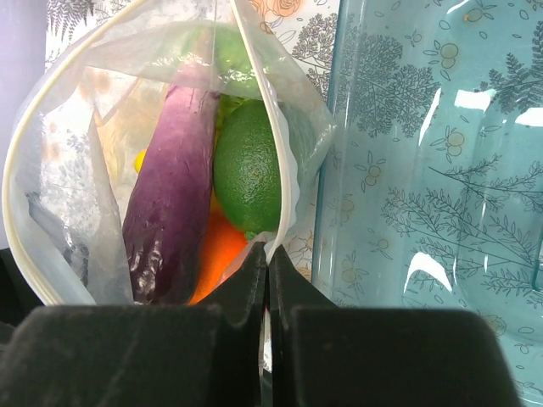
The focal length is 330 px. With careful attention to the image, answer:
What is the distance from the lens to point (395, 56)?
0.800ft

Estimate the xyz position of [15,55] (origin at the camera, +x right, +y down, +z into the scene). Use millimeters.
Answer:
(-393, -233, 506)

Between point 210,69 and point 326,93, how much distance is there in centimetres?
13.6

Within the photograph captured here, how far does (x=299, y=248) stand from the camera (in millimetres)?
309

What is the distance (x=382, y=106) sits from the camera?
0.831ft

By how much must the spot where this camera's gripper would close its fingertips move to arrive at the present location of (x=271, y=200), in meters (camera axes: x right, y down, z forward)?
(0.001, -0.022, 0.015)

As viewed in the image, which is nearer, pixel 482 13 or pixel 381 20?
pixel 482 13

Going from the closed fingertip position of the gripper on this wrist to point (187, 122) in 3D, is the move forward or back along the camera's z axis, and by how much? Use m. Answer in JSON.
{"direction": "forward", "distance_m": 0.021}

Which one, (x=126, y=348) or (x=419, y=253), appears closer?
(x=126, y=348)

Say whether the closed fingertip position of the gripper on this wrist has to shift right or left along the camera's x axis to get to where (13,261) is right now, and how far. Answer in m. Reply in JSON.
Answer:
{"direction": "left", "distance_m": 0.171}

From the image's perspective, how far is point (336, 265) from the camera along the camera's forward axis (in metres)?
0.291

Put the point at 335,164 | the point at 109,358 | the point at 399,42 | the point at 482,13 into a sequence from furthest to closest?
the point at 335,164
the point at 399,42
the point at 482,13
the point at 109,358

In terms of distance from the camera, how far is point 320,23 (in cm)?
27.1

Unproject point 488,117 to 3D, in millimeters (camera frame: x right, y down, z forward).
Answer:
(143, -60, 218)

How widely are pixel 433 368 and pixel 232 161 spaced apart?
0.474 ft

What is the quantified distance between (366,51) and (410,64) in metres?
0.035

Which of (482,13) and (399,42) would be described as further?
(399,42)

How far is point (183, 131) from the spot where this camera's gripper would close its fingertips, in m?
0.075

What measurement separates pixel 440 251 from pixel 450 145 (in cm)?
7.7

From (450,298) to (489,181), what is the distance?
0.090 m

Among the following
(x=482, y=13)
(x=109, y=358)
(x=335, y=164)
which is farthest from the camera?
(x=335, y=164)

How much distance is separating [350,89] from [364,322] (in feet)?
0.854

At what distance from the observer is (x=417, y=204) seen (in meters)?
0.249

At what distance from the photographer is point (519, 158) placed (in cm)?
21.2

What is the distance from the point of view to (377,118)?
25.7 cm

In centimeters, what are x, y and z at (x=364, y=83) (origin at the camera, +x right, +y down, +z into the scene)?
(7.2, -9.7, 25.9)

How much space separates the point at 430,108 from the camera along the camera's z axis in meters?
0.236
